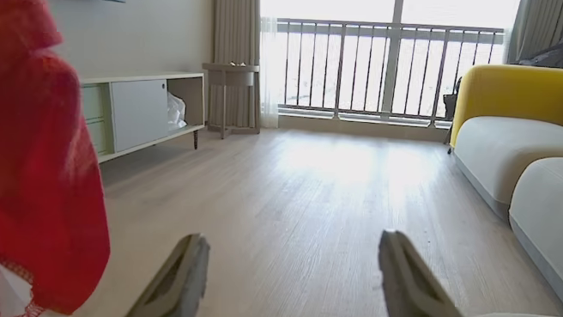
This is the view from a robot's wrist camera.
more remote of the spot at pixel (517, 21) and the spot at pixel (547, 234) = spot at pixel (517, 21)
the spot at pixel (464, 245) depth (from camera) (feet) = 4.9
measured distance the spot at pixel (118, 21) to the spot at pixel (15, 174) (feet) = 8.1
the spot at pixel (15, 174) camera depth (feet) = 0.4
